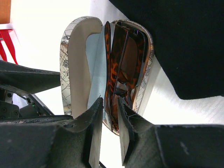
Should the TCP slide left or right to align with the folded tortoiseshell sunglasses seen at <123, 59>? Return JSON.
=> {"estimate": "right"}
